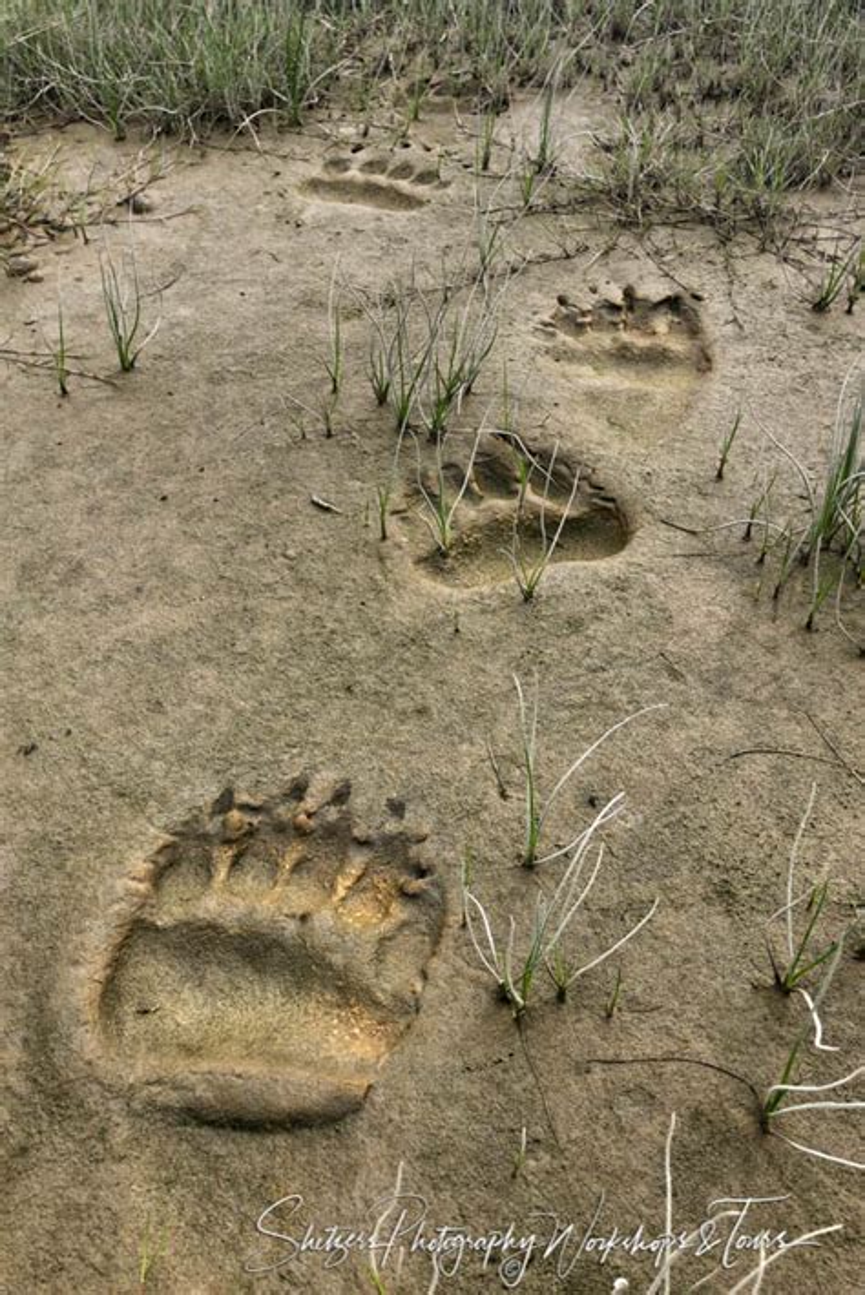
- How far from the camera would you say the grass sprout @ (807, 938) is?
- Approx. 77.3 cm
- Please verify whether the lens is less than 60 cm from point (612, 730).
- No
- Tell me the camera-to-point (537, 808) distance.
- Approx. 85.3 cm
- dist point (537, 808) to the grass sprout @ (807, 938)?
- Approx. 14.9 cm
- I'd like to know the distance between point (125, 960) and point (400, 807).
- Approx. 15.4 cm
